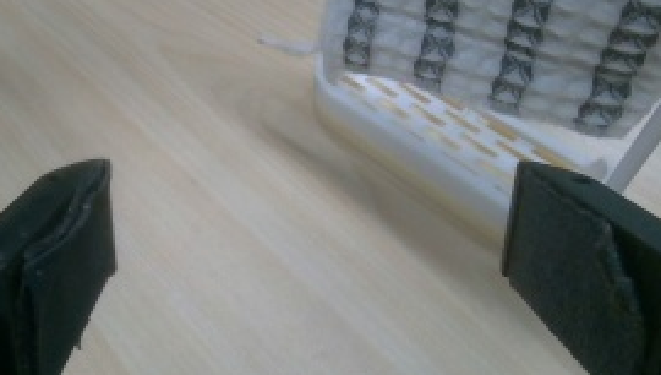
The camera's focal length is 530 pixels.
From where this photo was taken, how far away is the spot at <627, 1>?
approximately 18.1 centimetres

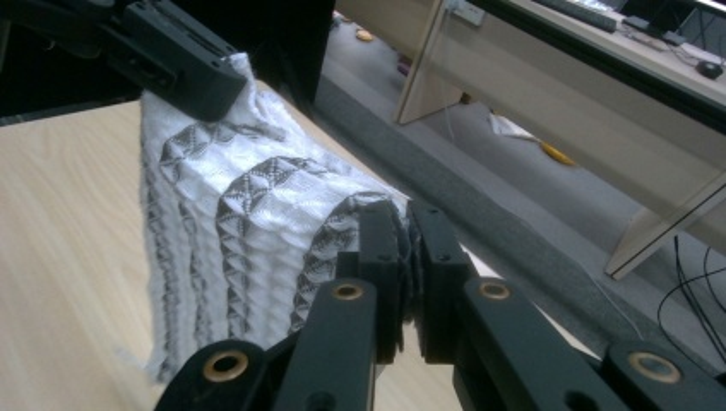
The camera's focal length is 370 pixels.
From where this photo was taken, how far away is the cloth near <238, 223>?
approximately 11.2 centimetres

